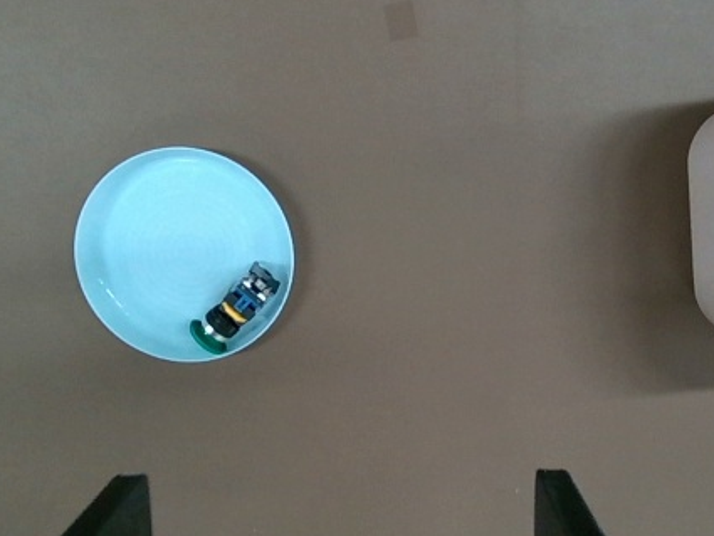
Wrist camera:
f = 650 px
width across the light blue plate: 18.5 cm.
